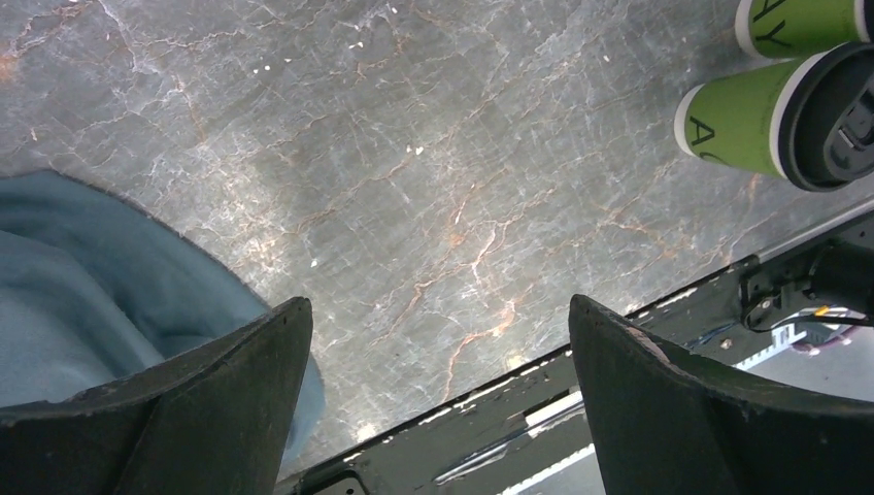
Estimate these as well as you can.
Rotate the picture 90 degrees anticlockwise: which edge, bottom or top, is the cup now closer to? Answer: Top
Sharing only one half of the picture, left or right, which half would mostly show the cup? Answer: Right
